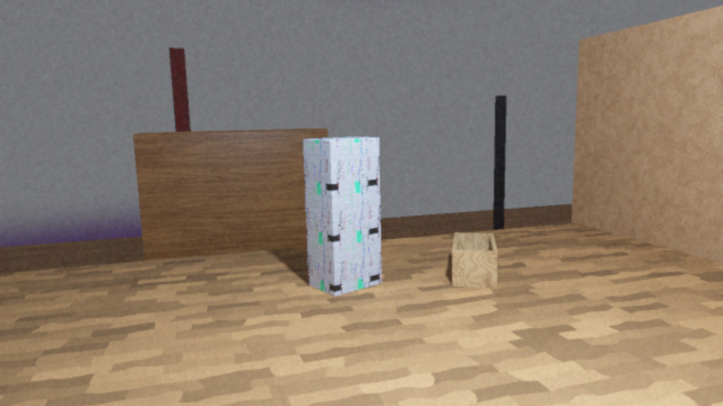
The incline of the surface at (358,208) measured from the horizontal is 90 degrees.
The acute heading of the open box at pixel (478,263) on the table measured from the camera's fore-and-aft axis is 12 degrees.
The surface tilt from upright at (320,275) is 0 degrees.
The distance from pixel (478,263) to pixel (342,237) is 21.9 cm.
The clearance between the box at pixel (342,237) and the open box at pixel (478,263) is 11.6 cm.
